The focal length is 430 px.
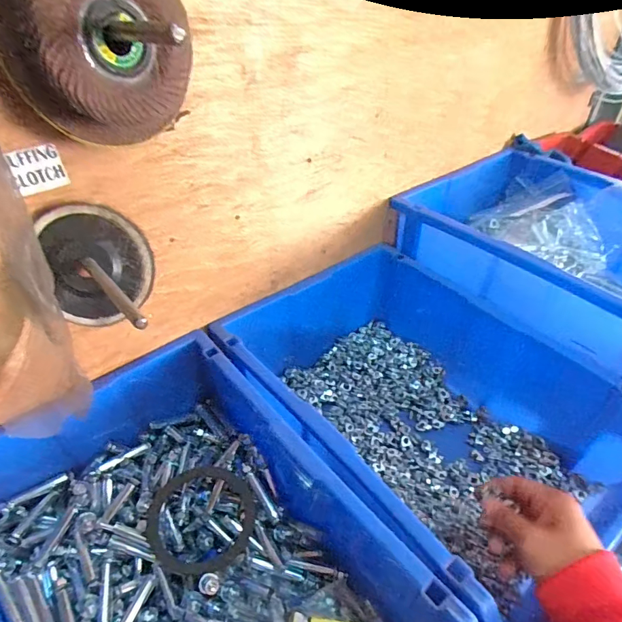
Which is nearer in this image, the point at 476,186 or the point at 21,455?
the point at 21,455

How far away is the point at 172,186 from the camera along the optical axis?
0.410 metres

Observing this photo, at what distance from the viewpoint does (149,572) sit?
0.401 m

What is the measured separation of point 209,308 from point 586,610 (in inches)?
17.51

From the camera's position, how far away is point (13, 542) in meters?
0.397

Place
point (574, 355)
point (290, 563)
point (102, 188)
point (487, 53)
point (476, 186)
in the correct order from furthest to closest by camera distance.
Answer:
point (476, 186) > point (487, 53) > point (574, 355) > point (290, 563) > point (102, 188)

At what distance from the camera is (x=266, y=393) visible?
16.93 inches

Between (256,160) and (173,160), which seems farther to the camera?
(256,160)

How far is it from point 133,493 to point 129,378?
4.82 inches

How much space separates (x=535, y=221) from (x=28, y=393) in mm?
698

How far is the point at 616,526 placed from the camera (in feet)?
1.273

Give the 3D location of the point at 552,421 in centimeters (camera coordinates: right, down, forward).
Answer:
(30.1, 13.9, 51.3)

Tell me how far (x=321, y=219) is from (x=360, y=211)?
68 millimetres

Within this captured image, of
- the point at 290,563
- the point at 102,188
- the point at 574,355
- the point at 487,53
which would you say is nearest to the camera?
the point at 102,188

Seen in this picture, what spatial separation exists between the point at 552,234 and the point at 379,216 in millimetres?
271

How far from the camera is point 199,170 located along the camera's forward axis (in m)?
0.422

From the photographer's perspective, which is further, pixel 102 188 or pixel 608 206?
pixel 608 206

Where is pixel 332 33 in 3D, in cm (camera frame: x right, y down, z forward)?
(2.1, -25.8, 44.2)

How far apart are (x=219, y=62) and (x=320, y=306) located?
0.314 meters

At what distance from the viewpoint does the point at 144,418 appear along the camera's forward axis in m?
0.491

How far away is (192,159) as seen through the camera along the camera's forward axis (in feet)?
1.352

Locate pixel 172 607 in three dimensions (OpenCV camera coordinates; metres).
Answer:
(-0.136, 0.292, 0.390)

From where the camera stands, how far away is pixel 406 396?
60.4 cm
